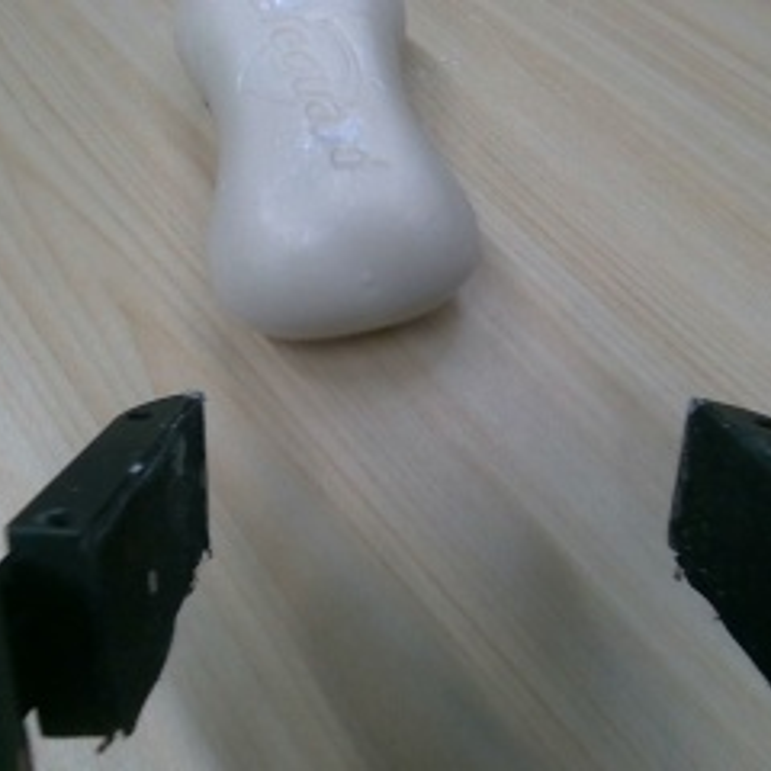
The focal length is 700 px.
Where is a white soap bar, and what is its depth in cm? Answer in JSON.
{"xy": [342, 236], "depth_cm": 11.9}
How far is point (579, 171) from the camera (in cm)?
16.3
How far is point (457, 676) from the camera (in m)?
0.12
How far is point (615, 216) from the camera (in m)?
0.16
